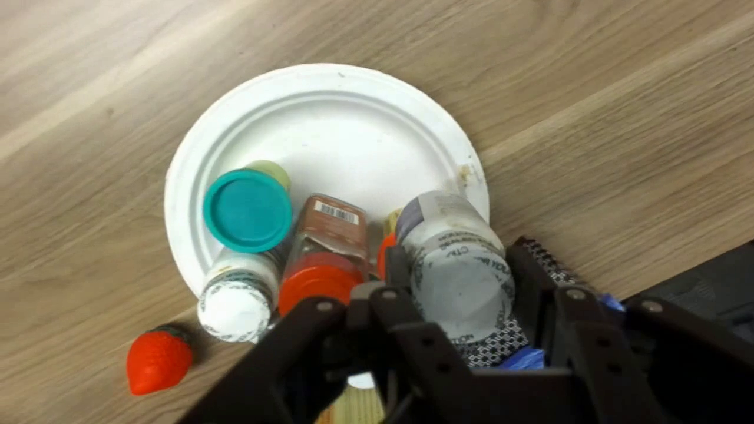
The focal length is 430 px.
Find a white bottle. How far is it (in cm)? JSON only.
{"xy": [237, 305], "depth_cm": 23.9}
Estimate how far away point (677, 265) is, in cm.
34.8
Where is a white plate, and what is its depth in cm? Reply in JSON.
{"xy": [367, 145], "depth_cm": 29.5}
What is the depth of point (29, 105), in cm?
27.6
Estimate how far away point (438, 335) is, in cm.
9.9
